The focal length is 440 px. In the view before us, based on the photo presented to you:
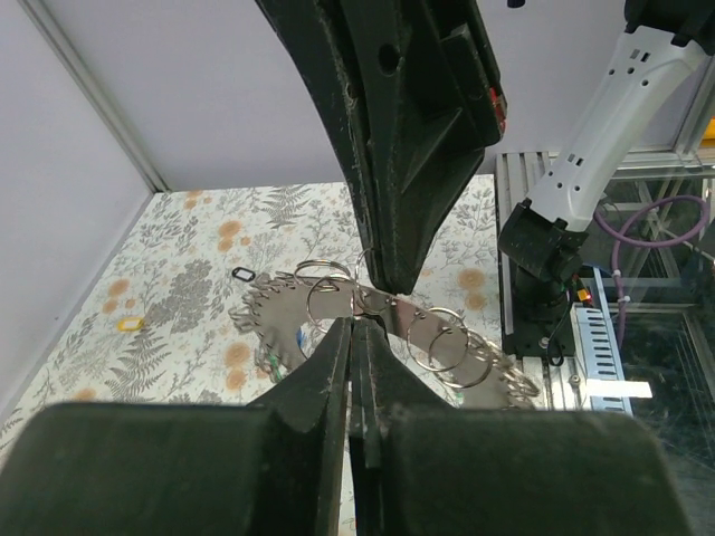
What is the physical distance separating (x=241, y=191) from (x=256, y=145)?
0.316 feet

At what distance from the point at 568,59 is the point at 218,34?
0.560m

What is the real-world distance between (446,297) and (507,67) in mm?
383

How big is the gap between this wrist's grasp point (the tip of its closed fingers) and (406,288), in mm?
26

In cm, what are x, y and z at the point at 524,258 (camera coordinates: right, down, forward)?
(18.9, -1.8, 49.9)

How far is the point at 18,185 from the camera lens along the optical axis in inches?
27.03

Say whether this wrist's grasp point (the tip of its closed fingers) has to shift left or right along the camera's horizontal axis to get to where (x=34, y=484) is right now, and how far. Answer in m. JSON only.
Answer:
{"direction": "left", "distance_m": 0.019}

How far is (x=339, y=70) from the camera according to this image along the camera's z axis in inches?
6.09

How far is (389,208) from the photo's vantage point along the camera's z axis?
15.2 cm

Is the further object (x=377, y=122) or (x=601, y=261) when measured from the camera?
(x=601, y=261)

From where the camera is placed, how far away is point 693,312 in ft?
1.761

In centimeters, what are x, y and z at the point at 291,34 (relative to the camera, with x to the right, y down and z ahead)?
(-2.5, -8.7, 15.6)

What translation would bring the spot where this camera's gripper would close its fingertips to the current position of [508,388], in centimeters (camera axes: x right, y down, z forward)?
(6.1, 2.5, 1.6)

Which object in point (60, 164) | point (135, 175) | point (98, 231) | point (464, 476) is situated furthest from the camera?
point (135, 175)

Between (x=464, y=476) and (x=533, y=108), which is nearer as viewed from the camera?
(x=464, y=476)

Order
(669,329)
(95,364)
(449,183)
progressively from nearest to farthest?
1. (449,183)
2. (669,329)
3. (95,364)

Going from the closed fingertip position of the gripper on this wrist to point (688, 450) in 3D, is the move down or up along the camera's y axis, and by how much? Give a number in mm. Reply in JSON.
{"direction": "down", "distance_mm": 164}

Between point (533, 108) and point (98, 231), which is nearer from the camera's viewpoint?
point (533, 108)

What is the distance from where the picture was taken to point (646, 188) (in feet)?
2.294

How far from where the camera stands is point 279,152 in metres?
0.868

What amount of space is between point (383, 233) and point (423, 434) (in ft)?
0.412

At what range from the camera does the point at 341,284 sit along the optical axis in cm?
15.9

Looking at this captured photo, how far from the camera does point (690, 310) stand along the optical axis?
0.538 m

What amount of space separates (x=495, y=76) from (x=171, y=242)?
2.509 ft

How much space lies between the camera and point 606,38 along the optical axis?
633mm

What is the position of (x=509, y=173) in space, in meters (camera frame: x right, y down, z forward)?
(0.262, -0.176, 0.758)

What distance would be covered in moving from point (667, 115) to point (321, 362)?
2.699 ft
